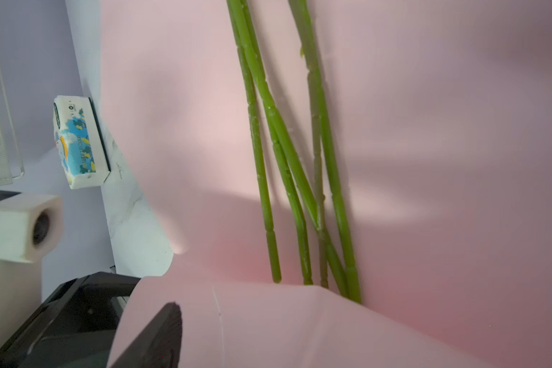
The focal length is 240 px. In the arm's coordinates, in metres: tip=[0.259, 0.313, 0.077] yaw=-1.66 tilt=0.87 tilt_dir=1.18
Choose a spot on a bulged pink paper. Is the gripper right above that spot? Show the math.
Bulged pink paper: pixel (462, 59)
Going straight down, the gripper lands at: (327, 259)
Offset right in the image ≈ 0.042 m
Offset up in the image ≈ 0.088 m
Image right, in the arm's axes = (cos(yaw), sin(yaw)) = (cos(-1.66), sin(-1.66)) = (-0.089, -0.996)
Image up, in the arm's axes = (-sin(yaw), cos(yaw)) = (0.996, -0.089)
Move = offset right × image right + offset up × image up = 0.042 × (-0.089, -0.996) + 0.088 × (0.996, -0.089) = (0.084, -0.050) m
Goal = tip + move = (0.259, 0.313) + (0.084, -0.050) = (0.343, 0.263) m
Length of the move = √(0.084² + (-0.050)²) = 0.098 m
Lined up (within 0.02 m)? 0.098 ≥ 0.02, so no
